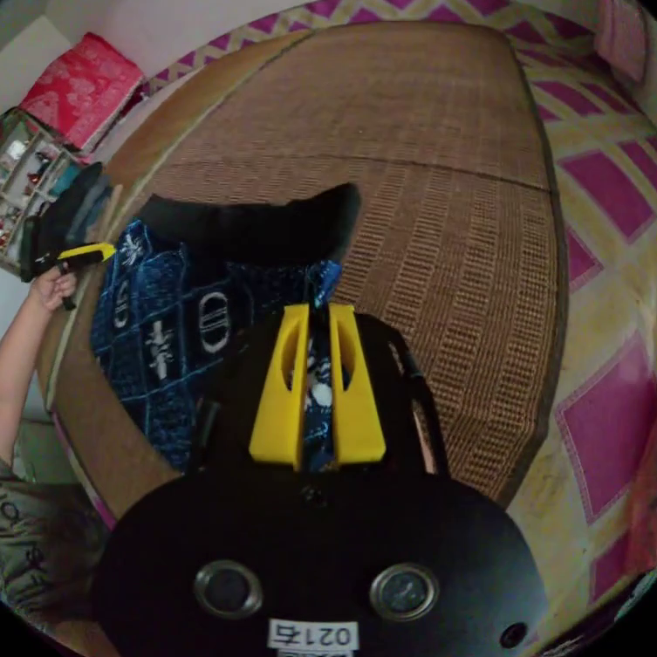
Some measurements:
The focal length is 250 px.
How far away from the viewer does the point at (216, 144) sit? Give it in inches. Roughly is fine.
Roughly 21 in.
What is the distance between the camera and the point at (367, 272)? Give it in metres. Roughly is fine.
Roughly 0.30 m.
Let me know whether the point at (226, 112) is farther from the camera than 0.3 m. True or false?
True.
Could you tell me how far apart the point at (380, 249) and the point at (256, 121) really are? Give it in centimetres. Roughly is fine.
Roughly 56 cm.
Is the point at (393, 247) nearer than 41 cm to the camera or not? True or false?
True.
